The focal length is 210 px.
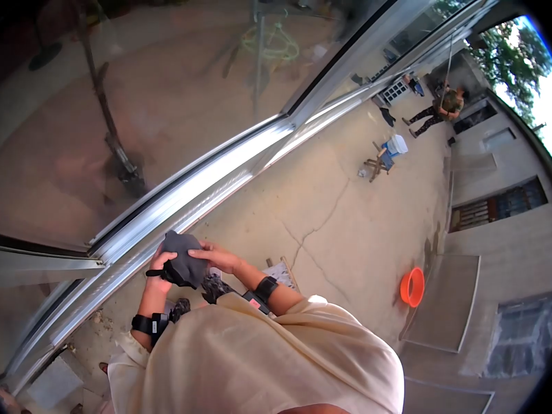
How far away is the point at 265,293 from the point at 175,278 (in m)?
0.208

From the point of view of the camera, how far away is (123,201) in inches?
40.62

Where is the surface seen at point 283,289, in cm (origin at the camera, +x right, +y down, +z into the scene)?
(1.8, 18.5, 45.0)

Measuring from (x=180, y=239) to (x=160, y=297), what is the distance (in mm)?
143

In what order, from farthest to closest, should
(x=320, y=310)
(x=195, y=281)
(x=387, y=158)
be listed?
(x=387, y=158) > (x=195, y=281) > (x=320, y=310)

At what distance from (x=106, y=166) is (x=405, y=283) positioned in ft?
9.760

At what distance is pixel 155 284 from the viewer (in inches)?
15.01

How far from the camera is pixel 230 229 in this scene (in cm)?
141.4

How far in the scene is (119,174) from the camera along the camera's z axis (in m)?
0.917

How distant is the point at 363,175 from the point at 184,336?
2349 millimetres

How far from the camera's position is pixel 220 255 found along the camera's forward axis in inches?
18.56

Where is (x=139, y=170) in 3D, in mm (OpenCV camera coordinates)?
(-810, -222, 1063)

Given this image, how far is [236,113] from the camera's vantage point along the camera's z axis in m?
1.414

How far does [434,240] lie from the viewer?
3.075m

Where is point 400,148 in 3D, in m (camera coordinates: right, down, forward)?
(1.696, -0.781, 2.446)

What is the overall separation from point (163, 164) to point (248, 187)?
65.7cm

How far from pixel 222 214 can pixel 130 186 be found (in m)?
0.644

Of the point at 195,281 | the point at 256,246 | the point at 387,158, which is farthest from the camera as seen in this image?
the point at 387,158

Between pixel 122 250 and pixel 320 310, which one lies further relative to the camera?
pixel 122 250

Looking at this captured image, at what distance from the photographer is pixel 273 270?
3.930ft

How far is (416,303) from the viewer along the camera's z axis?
2306mm

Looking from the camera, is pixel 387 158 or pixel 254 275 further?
pixel 387 158
